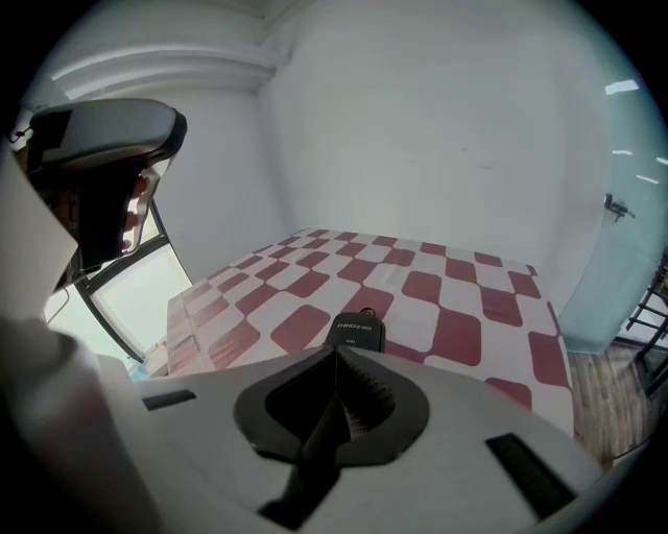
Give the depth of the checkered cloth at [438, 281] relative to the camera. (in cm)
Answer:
26.7
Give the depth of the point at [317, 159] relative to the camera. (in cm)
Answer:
102.8
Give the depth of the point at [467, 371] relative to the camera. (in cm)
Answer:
12.7
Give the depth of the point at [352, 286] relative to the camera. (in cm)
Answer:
29.8
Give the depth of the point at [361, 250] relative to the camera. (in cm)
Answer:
42.2
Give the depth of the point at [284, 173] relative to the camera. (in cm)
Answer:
126.0
